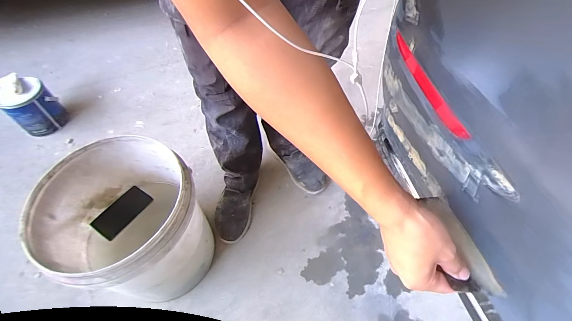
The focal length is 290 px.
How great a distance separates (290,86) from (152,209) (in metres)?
0.647

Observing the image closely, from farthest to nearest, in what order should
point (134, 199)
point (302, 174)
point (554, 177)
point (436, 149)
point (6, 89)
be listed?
point (6, 89), point (302, 174), point (134, 199), point (436, 149), point (554, 177)

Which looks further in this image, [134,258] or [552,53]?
[134,258]

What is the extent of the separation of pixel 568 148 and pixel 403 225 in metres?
0.155

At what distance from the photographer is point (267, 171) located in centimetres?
100.0

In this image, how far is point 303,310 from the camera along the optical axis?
2.458 ft

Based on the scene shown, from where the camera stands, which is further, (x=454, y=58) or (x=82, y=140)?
(x=82, y=140)

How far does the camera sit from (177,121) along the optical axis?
1131 mm

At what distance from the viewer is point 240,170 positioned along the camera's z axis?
2.689 feet

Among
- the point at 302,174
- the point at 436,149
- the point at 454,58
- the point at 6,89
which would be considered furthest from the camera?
the point at 6,89

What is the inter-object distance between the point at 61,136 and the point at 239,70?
3.925 ft

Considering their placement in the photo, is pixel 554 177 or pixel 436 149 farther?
pixel 436 149

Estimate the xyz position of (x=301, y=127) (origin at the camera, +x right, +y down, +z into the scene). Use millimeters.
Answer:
(14, -30, 268)

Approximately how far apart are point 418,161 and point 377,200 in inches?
8.50

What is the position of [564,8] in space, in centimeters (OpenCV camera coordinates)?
(25.2, -13.8, 26.4)

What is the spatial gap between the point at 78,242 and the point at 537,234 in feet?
2.736

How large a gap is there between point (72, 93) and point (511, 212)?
1.506m

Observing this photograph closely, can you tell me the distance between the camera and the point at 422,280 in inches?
12.08

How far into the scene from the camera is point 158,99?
1.200m

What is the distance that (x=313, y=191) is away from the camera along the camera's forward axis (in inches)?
36.01

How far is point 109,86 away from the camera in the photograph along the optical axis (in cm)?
126.3

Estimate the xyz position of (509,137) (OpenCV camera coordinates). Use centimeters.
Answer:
(22.6, -2.4, 29.5)

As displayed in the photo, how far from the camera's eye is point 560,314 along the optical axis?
0.276m
